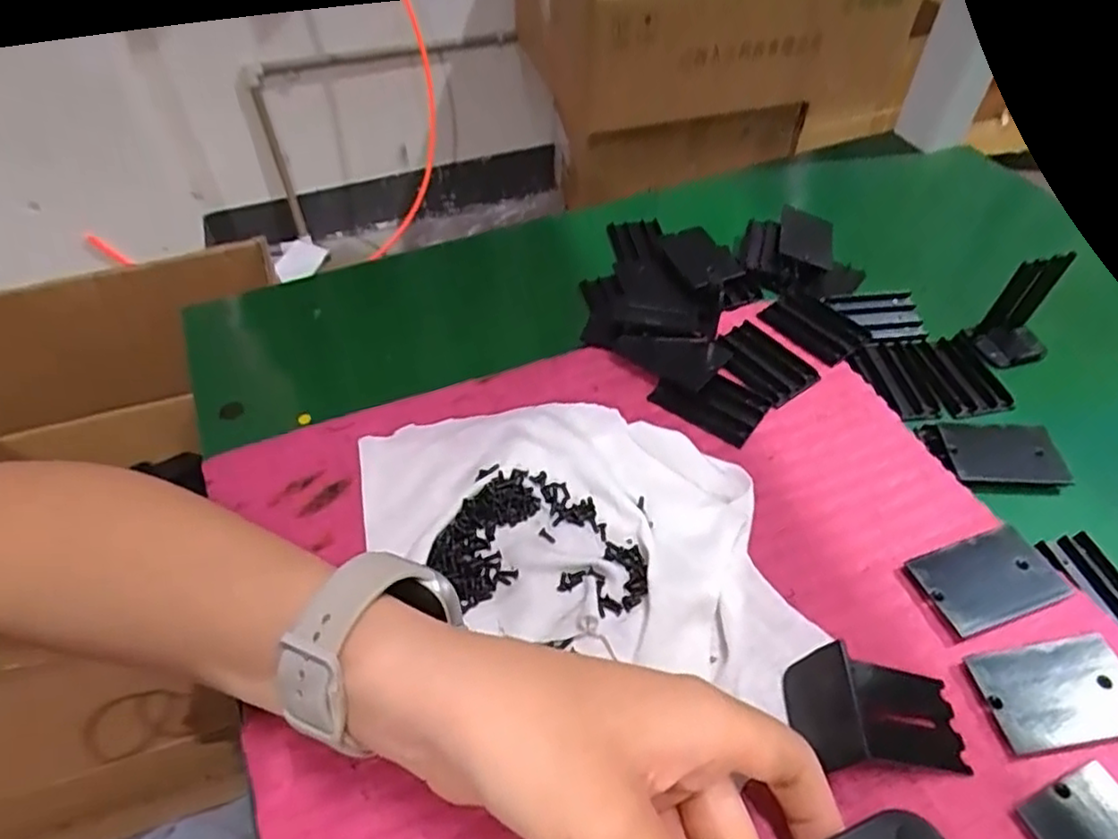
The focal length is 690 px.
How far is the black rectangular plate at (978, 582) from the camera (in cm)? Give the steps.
Opposite edges: (905, 564), (1072, 591)
True size ~ 7.0 cm
Size in pixels = sqrt((1072 - 905)**2 + (591 - 564)**2) = 169 px
Depth = focal length * true size / size in pixels = 690 * 7.0 / 169 = 28.6 cm
